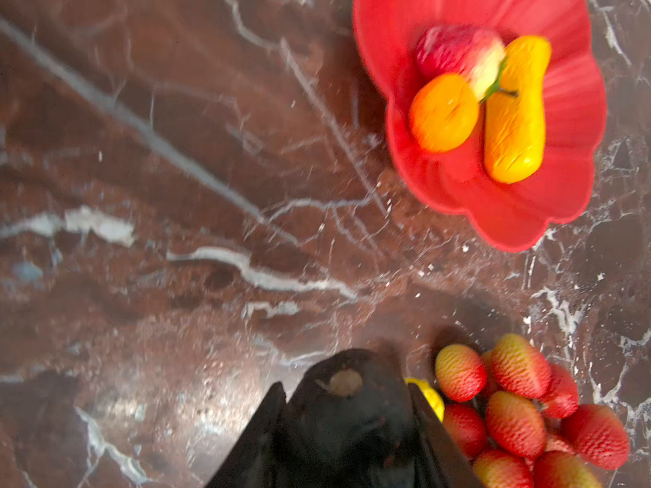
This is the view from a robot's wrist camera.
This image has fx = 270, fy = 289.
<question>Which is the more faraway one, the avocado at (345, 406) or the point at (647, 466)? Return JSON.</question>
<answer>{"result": "point at (647, 466)"}</answer>
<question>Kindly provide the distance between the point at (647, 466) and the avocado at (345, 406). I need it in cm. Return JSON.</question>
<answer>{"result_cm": 55.0}</answer>
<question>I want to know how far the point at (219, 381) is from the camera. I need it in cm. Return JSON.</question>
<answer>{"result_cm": 17.8}</answer>
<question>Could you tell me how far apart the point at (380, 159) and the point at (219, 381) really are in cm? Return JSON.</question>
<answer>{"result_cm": 18.6}</answer>
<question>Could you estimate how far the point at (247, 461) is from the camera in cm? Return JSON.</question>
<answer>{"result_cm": 6.5}</answer>
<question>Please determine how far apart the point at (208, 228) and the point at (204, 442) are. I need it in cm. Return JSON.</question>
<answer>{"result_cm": 12.2}</answer>
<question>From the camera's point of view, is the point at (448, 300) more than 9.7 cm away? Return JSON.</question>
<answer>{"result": true}</answer>
